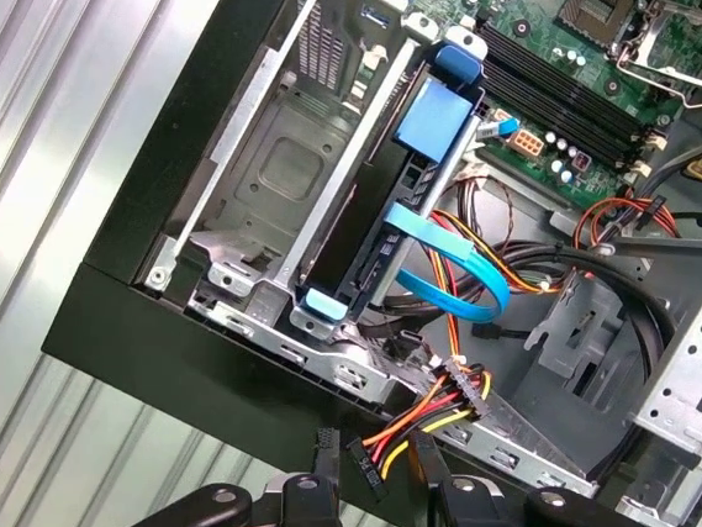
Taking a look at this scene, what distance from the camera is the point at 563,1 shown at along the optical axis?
328mm

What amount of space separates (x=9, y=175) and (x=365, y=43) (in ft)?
0.865

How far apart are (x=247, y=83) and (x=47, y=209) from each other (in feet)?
0.777

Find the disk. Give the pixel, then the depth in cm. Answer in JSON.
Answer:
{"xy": [370, 238], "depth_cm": 19.1}

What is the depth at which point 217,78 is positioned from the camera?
0.163 m

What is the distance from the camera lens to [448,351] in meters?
0.357

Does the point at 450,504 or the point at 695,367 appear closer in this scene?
the point at 450,504

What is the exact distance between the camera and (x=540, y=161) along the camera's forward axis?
0.335 metres

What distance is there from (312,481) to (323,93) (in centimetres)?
27.4

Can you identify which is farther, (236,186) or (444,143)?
(236,186)

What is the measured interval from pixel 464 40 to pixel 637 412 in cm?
16.5

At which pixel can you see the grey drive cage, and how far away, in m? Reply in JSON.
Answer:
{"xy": [258, 170], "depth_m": 0.332}

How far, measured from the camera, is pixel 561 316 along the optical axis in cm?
30.2

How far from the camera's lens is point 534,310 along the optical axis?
1.168ft

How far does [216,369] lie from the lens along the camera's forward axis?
0.562ft

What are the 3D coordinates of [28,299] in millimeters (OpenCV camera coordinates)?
(-225, 25, 332)

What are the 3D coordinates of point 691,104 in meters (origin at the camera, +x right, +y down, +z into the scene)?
(0.229, -0.107, 0.330)

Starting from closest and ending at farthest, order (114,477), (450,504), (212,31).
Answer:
(450,504)
(212,31)
(114,477)

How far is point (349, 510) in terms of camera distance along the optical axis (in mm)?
364
